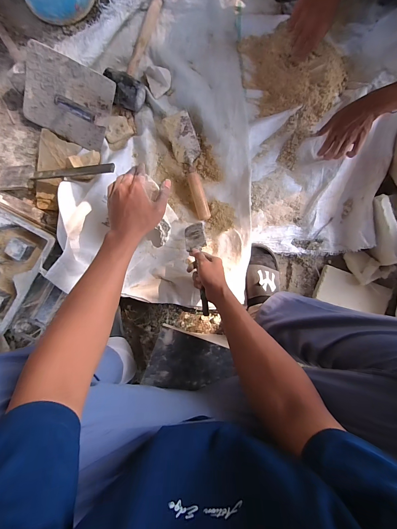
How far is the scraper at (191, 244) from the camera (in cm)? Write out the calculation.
Endpoints: (195, 223), (203, 315)
Actual size ≈ 22.3 cm
Apparent size = √((203 - 195)² + (315 - 223)²) = 92 px
Focal length ≈ 250 px
Depth = focal length × actual size / apparent size = 250 × 22.3 / 92 = 60.6 cm
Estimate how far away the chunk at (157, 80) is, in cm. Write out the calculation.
Endpoints: (157, 66), (157, 99)
Actual size ≈ 8.5 cm
Apparent size = 99 - 66 = 33 px
Depth = focal length × actual size / apparent size = 250 × 8.5 / 33 = 64.4 cm
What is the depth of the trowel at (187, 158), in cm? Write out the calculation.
Endpoints: (169, 115), (210, 217)
Actual size ≈ 28.6 cm
Apparent size = √((210 - 169)² + (217 - 115)²) = 110 px
Depth = focal length × actual size / apparent size = 250 × 28.6 / 110 = 65.0 cm
